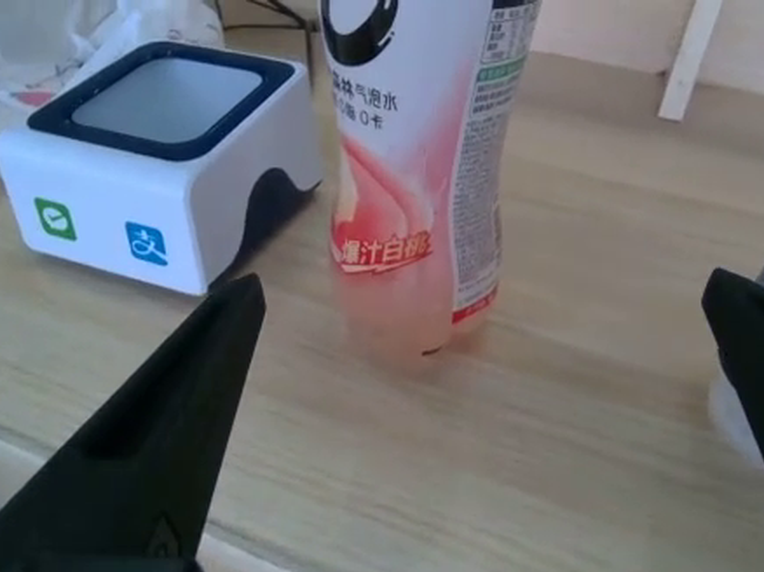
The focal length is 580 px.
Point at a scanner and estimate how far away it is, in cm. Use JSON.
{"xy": [152, 166], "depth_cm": 21.8}
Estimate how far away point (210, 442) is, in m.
0.090
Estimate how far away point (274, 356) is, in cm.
23.1
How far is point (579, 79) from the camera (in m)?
0.493
